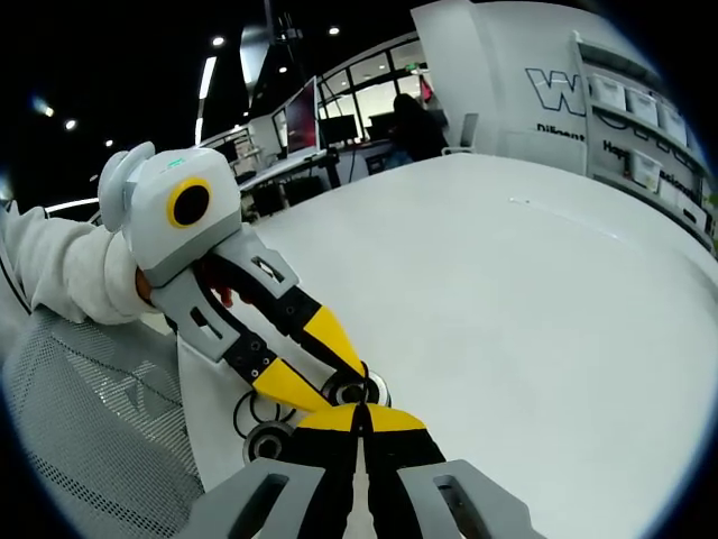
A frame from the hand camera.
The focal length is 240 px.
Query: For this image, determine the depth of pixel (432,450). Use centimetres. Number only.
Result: 6.3
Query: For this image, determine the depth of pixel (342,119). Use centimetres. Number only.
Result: 212.4
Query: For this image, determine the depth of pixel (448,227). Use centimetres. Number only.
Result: 32.2
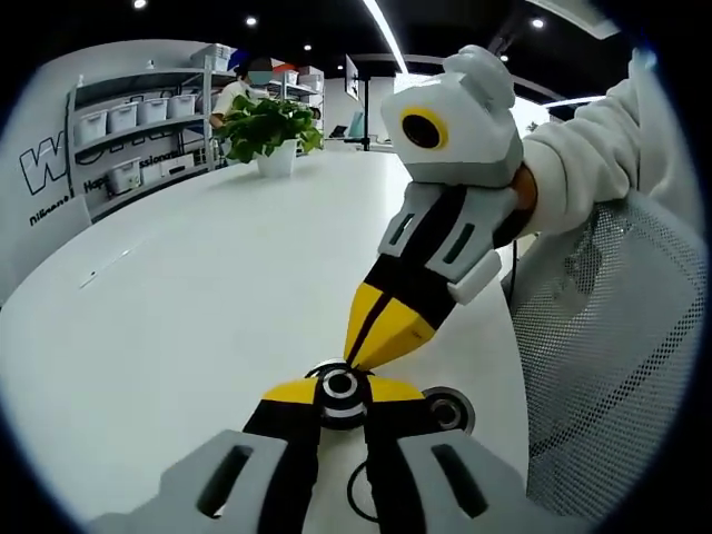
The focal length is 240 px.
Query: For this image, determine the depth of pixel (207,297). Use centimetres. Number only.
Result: 20.9
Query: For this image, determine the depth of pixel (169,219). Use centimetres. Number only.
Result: 41.4
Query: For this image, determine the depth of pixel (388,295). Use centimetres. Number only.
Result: 13.3
